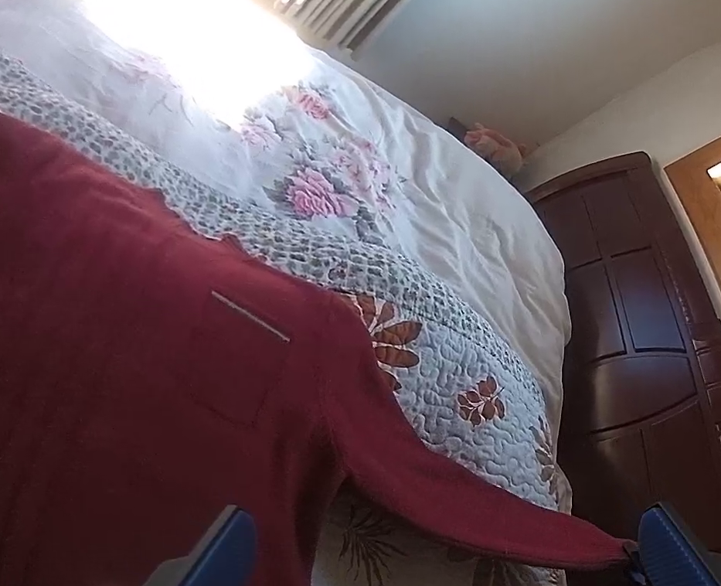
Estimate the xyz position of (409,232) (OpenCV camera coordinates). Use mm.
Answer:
(104, -131, 1021)

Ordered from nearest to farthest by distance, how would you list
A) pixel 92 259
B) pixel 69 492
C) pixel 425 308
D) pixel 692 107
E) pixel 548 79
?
pixel 69 492, pixel 92 259, pixel 425 308, pixel 692 107, pixel 548 79

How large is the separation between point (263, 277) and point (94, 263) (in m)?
0.172

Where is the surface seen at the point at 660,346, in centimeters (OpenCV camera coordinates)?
(72.4, 11.2, 99.1)

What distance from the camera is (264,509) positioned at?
359 millimetres

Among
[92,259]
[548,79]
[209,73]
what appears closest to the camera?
[92,259]

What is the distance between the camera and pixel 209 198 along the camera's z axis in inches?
24.89

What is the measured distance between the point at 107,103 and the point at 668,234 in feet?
4.686

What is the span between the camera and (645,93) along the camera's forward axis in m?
1.640

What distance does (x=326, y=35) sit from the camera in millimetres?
1680

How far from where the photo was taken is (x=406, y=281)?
0.637 metres

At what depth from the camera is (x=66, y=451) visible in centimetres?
27.3

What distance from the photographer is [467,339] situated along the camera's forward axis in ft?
2.130

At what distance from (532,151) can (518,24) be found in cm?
64.0

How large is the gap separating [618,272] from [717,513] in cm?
72.8

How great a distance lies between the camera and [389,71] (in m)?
1.858

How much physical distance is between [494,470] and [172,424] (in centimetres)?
41.5

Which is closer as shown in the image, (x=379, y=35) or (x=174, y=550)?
(x=174, y=550)

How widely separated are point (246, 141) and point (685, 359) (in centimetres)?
108.7

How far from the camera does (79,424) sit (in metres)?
0.287

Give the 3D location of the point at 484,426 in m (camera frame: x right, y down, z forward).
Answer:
(0.160, 0.174, 0.591)

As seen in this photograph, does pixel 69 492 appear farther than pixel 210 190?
No

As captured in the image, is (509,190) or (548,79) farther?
(548,79)
